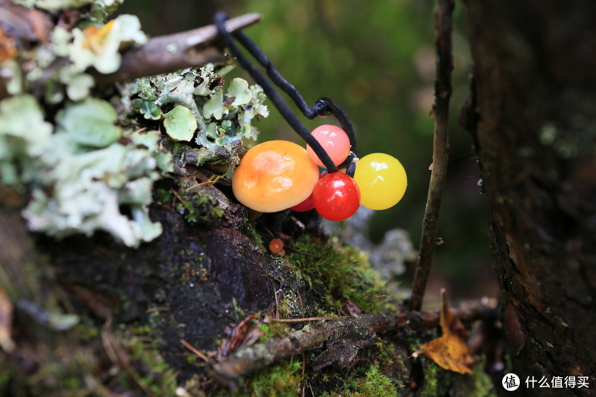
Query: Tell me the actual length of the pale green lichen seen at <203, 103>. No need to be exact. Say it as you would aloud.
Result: Three centimetres.
